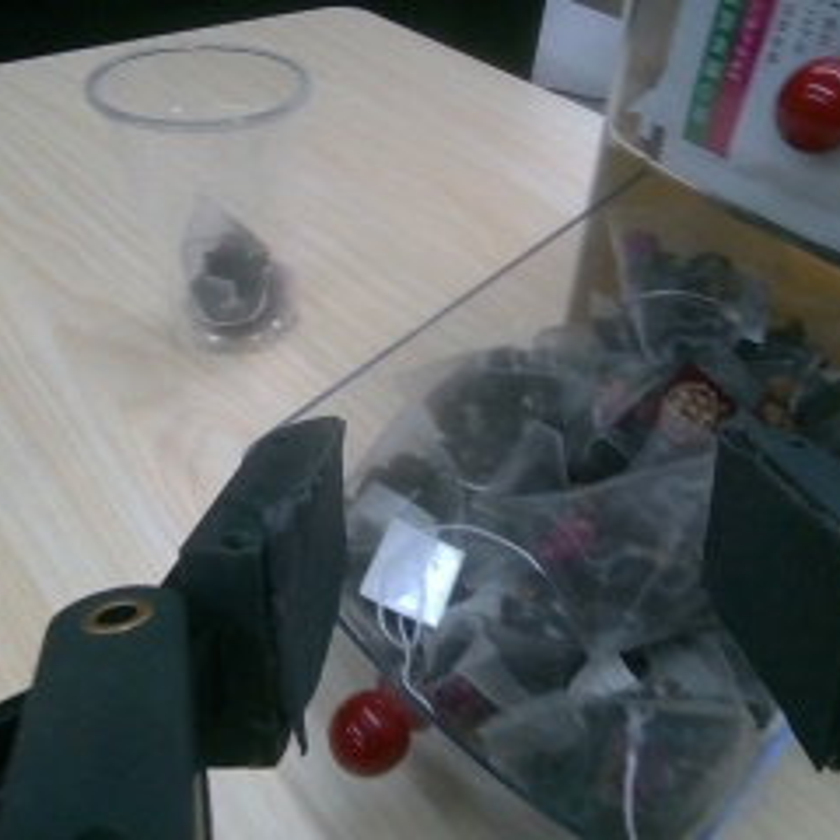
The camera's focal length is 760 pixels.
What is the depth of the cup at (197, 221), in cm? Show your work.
Real size ≈ 10.6 cm
Endpoints: (197, 47), (197, 344)
Size in the image = 344 - 47 = 297 px
Depth = focal length × real size / size in the image = 760 × 10.6 / 297 = 27.1 cm
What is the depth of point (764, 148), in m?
0.168
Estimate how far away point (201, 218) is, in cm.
24.6
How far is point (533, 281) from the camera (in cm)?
22.1
